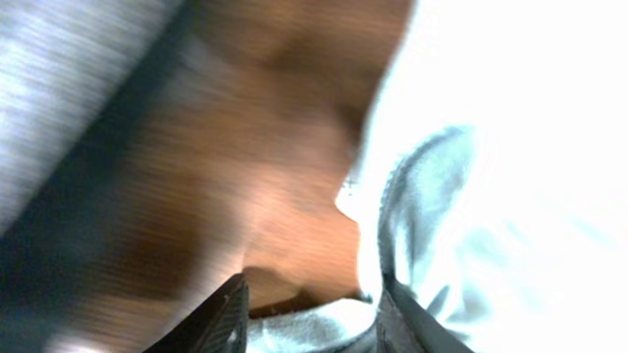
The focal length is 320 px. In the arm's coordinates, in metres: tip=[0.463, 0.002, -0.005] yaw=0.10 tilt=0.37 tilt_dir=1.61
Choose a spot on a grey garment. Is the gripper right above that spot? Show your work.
Grey garment: pixel (75, 43)
Where the gripper would land: (311, 285)
Error right in the picture ≈ -0.064 m
Error up in the picture ≈ 0.070 m
Picture right, in the arm's axes = (cos(yaw), sin(yaw)) = (cos(0.10), sin(0.10)) = (0.995, 0.100)
Picture up, in the arm's axes = (-sin(yaw), cos(yaw)) = (-0.100, 0.995)
Move = error right × picture right + error up × picture up = -0.064 × (0.995, 0.100) + 0.070 × (-0.100, 0.995) = (-0.071, 0.063) m
Goal = tip + move = (0.463, 0.002) + (-0.071, 0.063) = (0.392, 0.065) m
Length of the move = √((-0.071)² + 0.063²) = 0.095 m
Lined up (within 0.02 m)? 0.095 ≥ 0.02, so no
